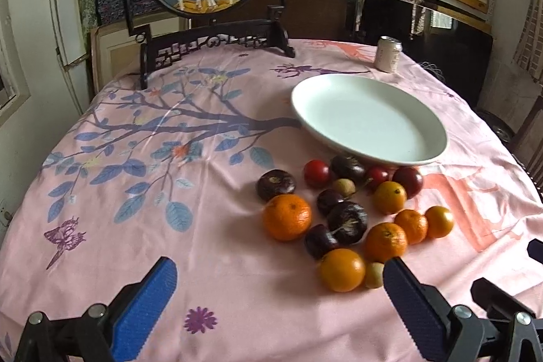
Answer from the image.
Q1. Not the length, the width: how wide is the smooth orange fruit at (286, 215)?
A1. About 1.7 inches

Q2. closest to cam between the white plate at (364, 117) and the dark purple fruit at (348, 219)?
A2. The dark purple fruit

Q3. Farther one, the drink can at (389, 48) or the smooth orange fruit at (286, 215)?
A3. The drink can

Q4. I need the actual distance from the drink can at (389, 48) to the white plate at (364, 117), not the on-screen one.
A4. About 12.1 inches

